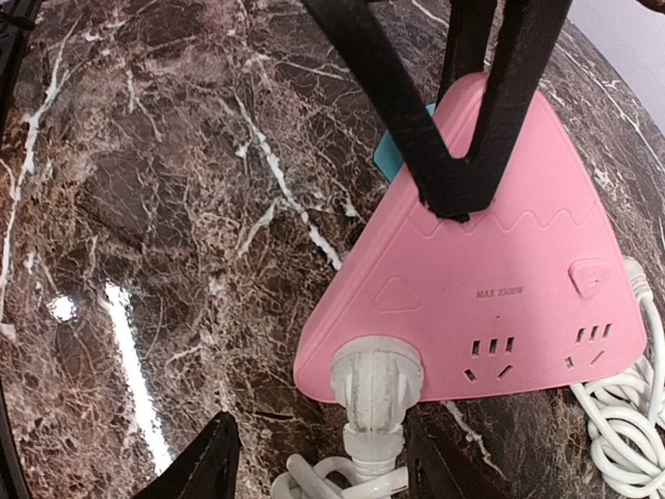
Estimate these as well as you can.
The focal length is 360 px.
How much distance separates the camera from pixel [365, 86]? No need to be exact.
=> Around 3 in.
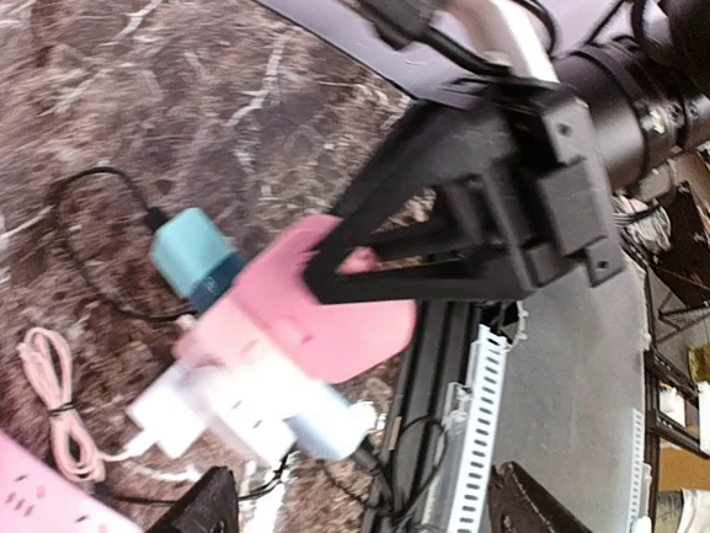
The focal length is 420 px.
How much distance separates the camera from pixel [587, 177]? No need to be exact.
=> Around 4 in.
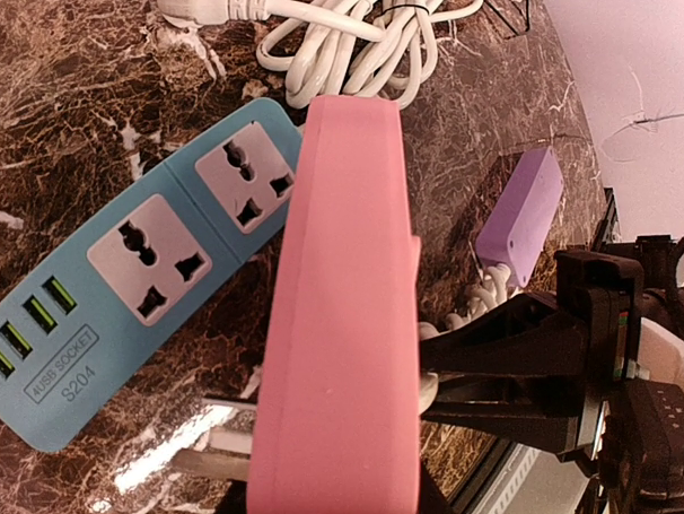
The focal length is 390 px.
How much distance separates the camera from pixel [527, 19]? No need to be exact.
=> Around 17 in.
